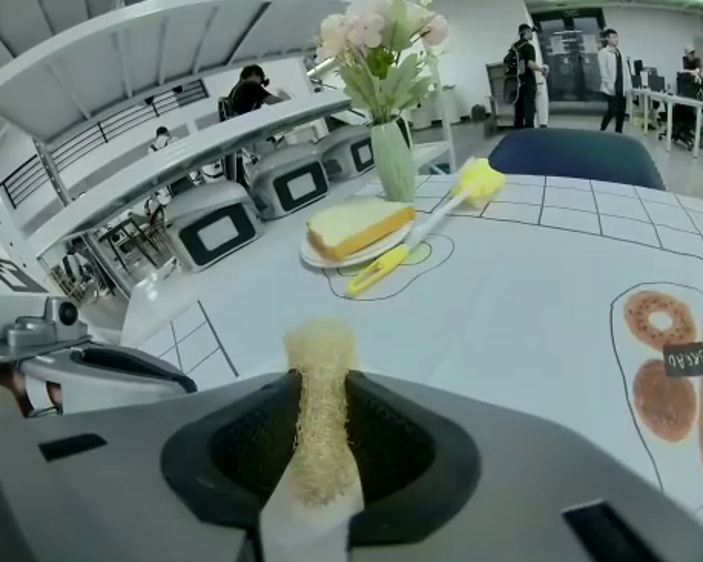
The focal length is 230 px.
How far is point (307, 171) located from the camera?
87.0 cm

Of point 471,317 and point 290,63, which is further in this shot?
point 290,63

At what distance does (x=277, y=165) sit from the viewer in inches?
31.08

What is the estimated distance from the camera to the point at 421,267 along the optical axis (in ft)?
0.743

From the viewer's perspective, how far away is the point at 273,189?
0.815 m

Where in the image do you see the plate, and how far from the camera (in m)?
(349, 261), 0.243 m

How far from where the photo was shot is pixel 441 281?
203 millimetres

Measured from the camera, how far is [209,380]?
0.185 meters

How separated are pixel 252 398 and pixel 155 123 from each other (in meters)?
5.651

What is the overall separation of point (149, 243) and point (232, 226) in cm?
356.0

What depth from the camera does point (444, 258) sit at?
22.6cm

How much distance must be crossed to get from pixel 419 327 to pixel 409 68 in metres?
0.273

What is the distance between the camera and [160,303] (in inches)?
22.98

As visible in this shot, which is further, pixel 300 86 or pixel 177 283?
pixel 300 86

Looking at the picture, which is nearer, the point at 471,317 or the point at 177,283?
the point at 471,317

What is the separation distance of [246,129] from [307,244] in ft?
1.555

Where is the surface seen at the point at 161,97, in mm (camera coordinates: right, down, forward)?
(-3685, -3596, 2835)

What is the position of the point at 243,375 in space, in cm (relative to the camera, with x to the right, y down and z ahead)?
(-9.0, 8.3, 18.0)
